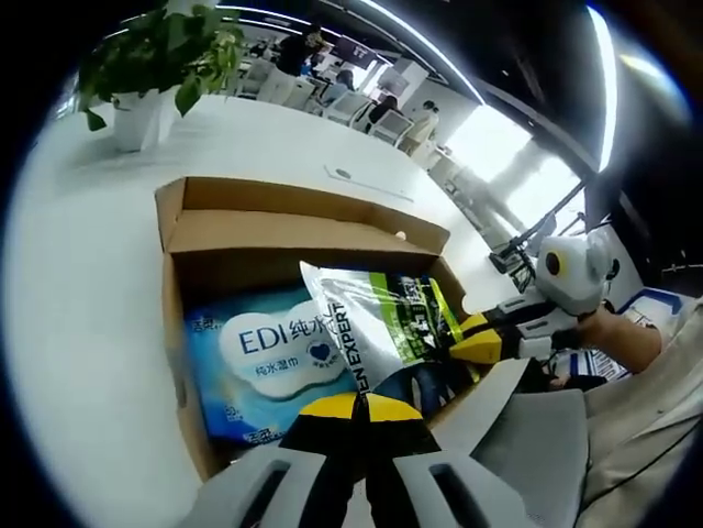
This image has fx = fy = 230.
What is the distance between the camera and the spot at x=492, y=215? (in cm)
Maybe 212.5cm.

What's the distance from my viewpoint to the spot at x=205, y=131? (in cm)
34.3cm from the camera.

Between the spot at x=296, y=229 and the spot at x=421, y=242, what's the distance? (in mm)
Approximately 174mm.

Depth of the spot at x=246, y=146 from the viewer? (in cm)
About 37.9cm.

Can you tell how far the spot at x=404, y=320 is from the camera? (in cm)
Its depth is about 17.3cm.

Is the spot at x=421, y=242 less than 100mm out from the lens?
No

